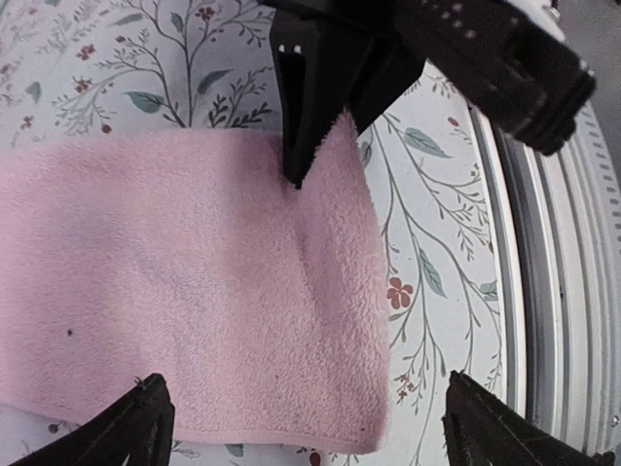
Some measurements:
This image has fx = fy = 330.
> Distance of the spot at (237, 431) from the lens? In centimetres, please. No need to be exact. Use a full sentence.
From where the picture was taken, the spot at (237, 431) is about 13 centimetres away.
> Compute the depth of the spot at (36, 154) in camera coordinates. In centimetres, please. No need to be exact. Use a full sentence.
From the viewpoint of this photo, the spot at (36, 154) is 15 centimetres away.
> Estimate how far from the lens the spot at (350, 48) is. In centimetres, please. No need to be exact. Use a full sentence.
In camera coordinates, the spot at (350, 48) has a depth of 11 centimetres.
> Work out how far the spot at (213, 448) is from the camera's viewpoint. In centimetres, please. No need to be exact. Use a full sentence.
In camera coordinates, the spot at (213, 448) has a depth of 14 centimetres.
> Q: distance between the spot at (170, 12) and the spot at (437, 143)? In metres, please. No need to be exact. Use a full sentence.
The distance from the spot at (170, 12) to the spot at (437, 143) is 0.22 metres.
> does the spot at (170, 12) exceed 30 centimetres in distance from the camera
No.
